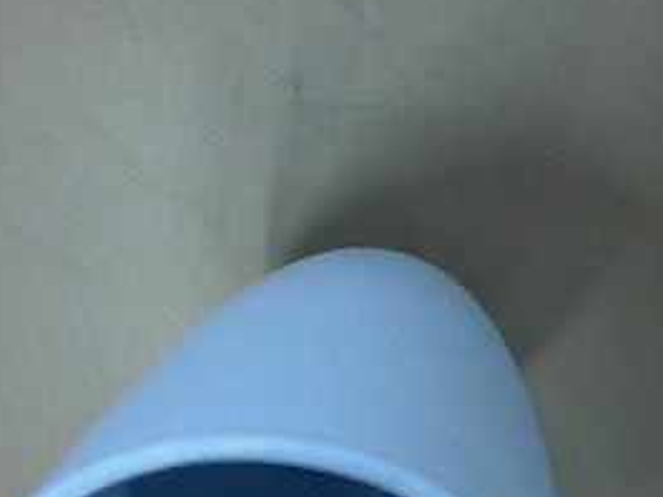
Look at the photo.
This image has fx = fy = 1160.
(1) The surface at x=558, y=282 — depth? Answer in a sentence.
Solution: The surface at x=558, y=282 lies at roughly 25.9 centimetres from the camera.
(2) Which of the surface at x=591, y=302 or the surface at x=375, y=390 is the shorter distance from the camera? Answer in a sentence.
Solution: Looking at the surface at x=591, y=302 and the surface at x=375, y=390, what sits nearer the lens is the surface at x=375, y=390.
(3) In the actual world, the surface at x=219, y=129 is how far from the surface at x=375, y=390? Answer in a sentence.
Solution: Taking depth into account, the surface at x=219, y=129 and the surface at x=375, y=390 are 11.9 centimetres apart.
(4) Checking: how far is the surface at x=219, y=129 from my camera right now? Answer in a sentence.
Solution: The surface at x=219, y=129 lies at roughly 26.4 centimetres from the camera.
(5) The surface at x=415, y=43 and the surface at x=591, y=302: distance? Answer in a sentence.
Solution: Between the surface at x=415, y=43 and the surface at x=591, y=302, the distance is 7.0 centimetres.
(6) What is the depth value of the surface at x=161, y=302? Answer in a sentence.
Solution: In camera coordinates, the surface at x=161, y=302 has a depth of 27.9 centimetres.
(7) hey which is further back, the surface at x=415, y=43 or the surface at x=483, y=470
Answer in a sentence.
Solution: Of the surface at x=415, y=43 and the surface at x=483, y=470, the more remote from the camera is the surface at x=415, y=43.
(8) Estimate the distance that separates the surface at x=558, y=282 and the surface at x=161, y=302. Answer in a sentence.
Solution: Between the surface at x=558, y=282 and the surface at x=161, y=302, the distance is 9.3 centimetres.
